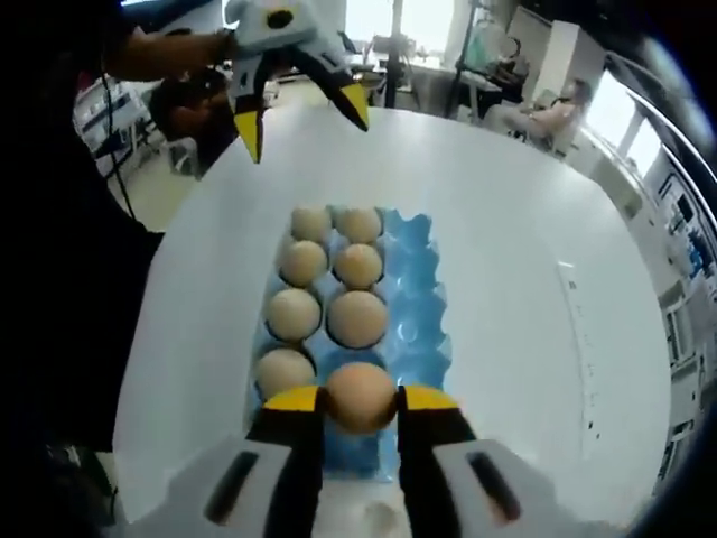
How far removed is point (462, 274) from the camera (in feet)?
0.771

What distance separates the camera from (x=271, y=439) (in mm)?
62

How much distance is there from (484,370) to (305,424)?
0.585 ft

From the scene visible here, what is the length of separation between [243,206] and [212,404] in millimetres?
233

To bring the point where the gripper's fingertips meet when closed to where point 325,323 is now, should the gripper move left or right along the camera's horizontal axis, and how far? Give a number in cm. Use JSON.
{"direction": "left", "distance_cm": 3.8}

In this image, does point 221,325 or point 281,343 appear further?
point 221,325

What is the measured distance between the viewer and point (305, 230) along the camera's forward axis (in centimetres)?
20.9

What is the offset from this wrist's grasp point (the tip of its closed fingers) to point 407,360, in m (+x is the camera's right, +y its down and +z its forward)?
(0.024, 0.009, 0.040)

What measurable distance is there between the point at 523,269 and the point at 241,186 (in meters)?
0.396

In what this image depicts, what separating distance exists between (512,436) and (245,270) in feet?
1.030

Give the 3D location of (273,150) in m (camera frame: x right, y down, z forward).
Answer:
(-0.146, -0.210, 0.339)

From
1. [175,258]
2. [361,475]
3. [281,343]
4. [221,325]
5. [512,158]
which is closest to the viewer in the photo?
[361,475]

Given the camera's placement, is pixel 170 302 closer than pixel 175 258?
Yes

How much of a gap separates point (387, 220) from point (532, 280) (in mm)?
198

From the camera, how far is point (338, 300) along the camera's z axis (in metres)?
0.173

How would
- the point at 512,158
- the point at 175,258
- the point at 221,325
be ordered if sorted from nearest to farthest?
the point at 221,325, the point at 175,258, the point at 512,158

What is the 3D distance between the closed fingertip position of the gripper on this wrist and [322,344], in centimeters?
5.6

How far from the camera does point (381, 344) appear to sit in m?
0.170

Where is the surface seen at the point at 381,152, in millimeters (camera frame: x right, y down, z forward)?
(33, -197, 342)

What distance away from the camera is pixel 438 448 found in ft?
0.193

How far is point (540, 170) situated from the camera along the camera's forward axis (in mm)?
395

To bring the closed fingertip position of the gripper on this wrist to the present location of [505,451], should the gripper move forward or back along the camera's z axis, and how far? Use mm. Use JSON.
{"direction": "back", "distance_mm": 79}

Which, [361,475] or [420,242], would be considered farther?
[420,242]

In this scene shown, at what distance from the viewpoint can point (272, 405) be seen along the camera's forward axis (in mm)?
84

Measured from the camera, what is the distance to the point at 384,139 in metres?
0.368

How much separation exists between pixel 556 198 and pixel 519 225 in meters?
0.202

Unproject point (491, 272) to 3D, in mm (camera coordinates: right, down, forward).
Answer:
(148, -3, 238)
